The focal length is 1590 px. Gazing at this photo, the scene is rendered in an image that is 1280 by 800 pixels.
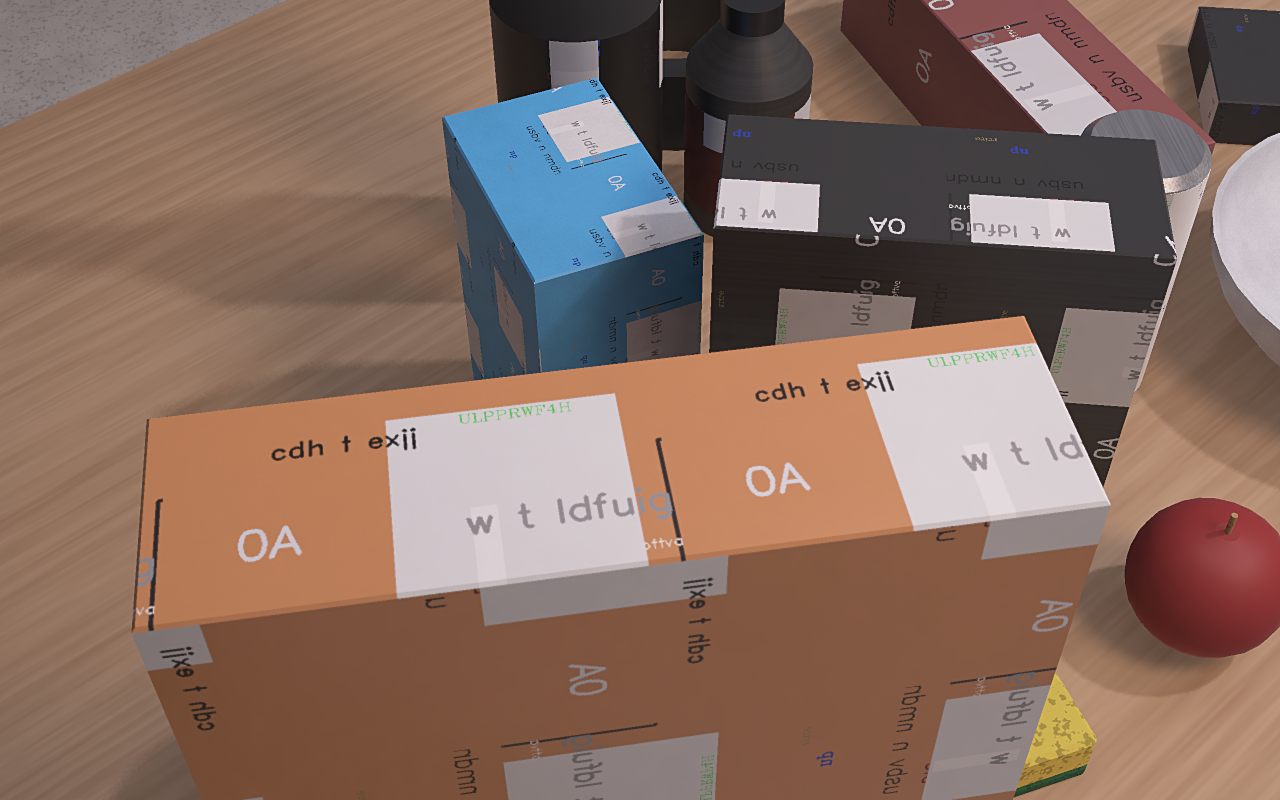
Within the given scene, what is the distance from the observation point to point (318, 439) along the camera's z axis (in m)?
0.34

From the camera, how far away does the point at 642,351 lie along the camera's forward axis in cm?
60.5

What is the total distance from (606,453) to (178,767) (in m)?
0.34

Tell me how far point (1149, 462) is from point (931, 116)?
0.802 feet

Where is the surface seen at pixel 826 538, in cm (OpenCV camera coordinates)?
(3.8, 2.8, 32.5)

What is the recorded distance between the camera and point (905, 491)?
33.3 centimetres

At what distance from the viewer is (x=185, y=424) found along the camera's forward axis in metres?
0.35

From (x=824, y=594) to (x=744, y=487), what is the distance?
29 millimetres

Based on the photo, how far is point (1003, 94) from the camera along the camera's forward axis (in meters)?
0.78

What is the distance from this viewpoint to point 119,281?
2.600 feet

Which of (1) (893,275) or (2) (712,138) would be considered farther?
(2) (712,138)

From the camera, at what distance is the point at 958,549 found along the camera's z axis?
1.096ft

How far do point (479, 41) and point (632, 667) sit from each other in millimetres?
647

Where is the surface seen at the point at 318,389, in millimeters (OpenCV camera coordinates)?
(-150, -5, 741)

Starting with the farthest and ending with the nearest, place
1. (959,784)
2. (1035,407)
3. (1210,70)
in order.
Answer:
(1210,70)
(959,784)
(1035,407)

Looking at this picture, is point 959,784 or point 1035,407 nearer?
point 1035,407

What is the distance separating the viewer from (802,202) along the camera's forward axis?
20.42 inches
